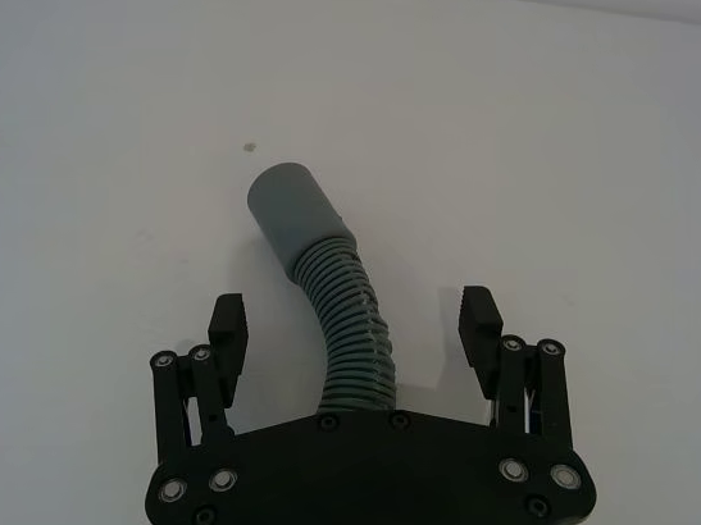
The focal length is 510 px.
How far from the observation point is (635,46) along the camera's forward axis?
0.258m

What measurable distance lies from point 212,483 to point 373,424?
0.038m

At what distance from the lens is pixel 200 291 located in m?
0.181

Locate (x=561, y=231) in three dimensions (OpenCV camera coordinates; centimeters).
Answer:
(8.2, -1.2, 19.7)

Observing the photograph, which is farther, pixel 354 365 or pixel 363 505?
pixel 354 365

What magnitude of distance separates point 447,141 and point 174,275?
12.8cm

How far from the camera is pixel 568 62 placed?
0.820ft

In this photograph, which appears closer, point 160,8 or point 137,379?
point 137,379

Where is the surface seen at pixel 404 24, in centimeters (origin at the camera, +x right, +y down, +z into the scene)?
(2.9, -12.9, 27.0)

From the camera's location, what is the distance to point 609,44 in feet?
0.846

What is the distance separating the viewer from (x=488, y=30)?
0.266 metres

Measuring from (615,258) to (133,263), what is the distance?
0.181 m

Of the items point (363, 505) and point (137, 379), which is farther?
point (137, 379)

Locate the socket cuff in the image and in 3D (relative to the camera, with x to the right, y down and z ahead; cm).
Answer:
(287, 202), at (-2.1, -2.0, 17.0)

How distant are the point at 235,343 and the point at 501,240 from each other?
106 millimetres

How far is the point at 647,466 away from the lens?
0.154 metres

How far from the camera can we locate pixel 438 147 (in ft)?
0.718

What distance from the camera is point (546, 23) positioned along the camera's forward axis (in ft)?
0.880
